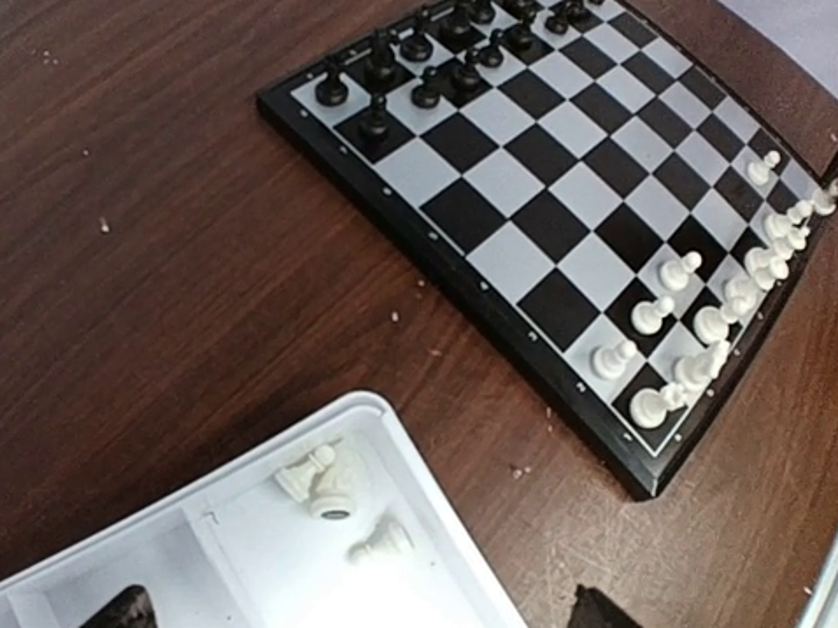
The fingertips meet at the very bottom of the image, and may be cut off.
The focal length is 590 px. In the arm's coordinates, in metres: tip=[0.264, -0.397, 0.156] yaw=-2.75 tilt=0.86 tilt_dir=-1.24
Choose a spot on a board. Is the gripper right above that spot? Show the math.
Board: pixel (542, 192)
Spot straight below the gripper: (336, 596)
Gap right in the picture ~ 0.099 m
Gap up in the picture ~ 0.188 m
Picture right, in the arm's axes = (cos(yaw), sin(yaw)) = (cos(-2.75), sin(-2.75)) = (-0.924, -0.382)
Picture up, in the arm's axes = (-sin(yaw), cos(yaw)) = (0.382, -0.924)
Move = gap right * picture right + gap up * picture up = 0.099 * (-0.924, -0.382) + 0.188 * (0.382, -0.924) = (-0.020, -0.212) m
Target = tip + move = (0.264, -0.397) + (-0.020, -0.212) = (0.244, -0.609) m
Distance to move = sqrt((-0.020)**2 + (-0.212)**2) = 0.213 m
Lined up (within 0.02 m)? 0.213 >= 0.02, so no
